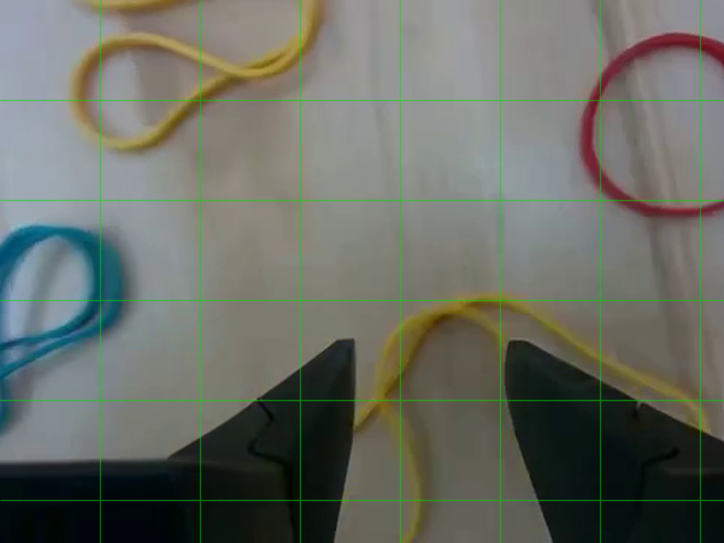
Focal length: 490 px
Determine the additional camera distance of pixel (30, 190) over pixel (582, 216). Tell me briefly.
The gap is 2.3 cm.
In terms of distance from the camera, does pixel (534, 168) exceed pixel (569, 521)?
Yes
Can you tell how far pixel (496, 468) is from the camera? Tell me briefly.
Roughly 11.5 cm.
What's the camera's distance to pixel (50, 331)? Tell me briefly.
13.3 cm, roughly.
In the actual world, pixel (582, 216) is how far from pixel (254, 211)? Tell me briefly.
About 8.0 cm apart.
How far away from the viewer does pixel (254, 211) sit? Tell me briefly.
12.5 cm or so.
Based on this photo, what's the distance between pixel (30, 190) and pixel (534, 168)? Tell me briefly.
That's roughly 13.1 cm.
